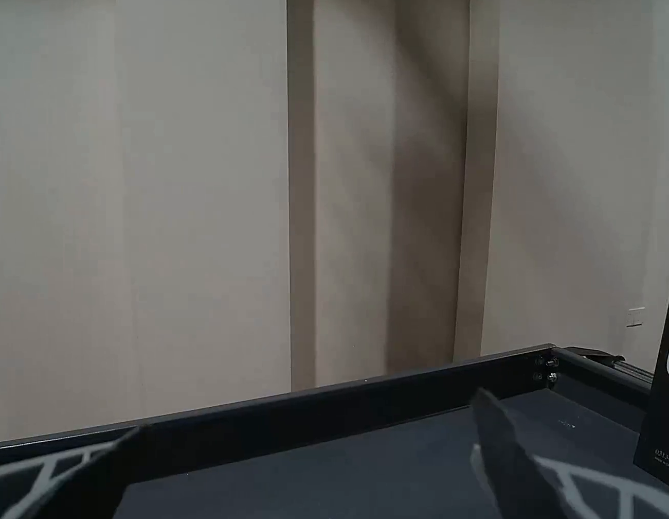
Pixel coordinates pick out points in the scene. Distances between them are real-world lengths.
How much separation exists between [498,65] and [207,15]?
40.36 inches

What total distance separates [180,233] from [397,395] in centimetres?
113.5

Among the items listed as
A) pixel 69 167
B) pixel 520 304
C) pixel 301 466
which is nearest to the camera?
pixel 301 466

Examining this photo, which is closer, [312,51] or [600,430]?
[600,430]

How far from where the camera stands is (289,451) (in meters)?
0.457

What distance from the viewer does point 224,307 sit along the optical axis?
5.159ft

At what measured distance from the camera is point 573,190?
2.034 meters

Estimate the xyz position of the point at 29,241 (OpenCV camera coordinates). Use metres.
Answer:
(-0.962, -0.070, 1.496)

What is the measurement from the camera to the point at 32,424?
1.571 metres

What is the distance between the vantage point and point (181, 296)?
1.514m

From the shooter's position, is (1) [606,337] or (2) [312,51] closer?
(2) [312,51]

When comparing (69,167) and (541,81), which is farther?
(541,81)

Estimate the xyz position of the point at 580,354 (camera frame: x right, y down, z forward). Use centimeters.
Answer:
(29.9, 11.2, 59.5)

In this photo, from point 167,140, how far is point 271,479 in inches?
48.51

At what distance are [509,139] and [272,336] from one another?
3.691ft

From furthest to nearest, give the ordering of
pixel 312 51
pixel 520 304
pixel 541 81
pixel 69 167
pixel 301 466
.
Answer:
pixel 520 304
pixel 541 81
pixel 312 51
pixel 69 167
pixel 301 466

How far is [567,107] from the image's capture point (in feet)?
6.429

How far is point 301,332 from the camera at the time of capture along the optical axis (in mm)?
1893

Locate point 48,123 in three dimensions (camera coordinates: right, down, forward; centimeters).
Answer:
(-87.6, -43.2, 147.1)

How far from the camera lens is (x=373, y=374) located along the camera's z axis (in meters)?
2.045

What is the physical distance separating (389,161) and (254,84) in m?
0.633

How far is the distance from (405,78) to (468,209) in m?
0.558

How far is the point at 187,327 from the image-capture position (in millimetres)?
1535
